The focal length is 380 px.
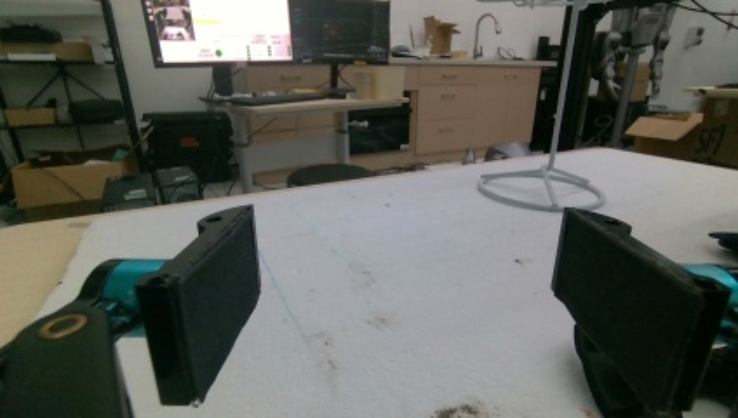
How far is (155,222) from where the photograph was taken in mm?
358

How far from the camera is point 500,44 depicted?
328.8 centimetres

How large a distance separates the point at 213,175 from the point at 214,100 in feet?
3.55

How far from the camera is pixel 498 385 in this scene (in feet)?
0.56

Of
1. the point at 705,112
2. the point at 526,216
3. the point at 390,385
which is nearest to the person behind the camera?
the point at 390,385

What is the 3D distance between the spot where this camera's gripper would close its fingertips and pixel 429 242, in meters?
0.21

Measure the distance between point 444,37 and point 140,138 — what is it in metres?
2.32

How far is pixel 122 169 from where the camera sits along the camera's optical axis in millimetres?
2089

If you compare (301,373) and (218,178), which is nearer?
(301,373)

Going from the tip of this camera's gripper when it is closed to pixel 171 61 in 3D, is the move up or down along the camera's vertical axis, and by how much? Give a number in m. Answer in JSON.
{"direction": "up", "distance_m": 0.569}

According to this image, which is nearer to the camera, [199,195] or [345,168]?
[345,168]

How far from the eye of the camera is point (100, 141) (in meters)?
2.54

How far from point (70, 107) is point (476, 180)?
275.4cm

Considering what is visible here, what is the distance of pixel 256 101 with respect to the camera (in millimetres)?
1444

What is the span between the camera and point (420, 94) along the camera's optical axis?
2.85 meters

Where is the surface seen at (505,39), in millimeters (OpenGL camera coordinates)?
(1192, 1485, -3289)

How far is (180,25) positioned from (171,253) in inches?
56.95

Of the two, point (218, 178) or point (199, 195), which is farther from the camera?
point (218, 178)

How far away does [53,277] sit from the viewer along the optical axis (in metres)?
0.28

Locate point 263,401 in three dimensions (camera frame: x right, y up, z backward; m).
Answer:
(-0.046, -0.084, -0.164)

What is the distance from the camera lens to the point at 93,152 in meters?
2.20

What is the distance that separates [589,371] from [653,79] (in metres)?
3.96

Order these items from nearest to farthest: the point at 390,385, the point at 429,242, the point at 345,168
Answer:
1. the point at 390,385
2. the point at 429,242
3. the point at 345,168

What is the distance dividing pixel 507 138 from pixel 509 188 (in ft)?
10.13

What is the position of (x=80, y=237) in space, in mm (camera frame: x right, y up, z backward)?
(-270, -27, -350)

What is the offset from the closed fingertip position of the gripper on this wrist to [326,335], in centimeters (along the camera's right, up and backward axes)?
(-3.3, -6.1, -9.2)

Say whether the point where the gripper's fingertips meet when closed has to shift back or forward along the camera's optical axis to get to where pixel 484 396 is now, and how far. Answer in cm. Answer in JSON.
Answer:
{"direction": "forward", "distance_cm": 5.3}
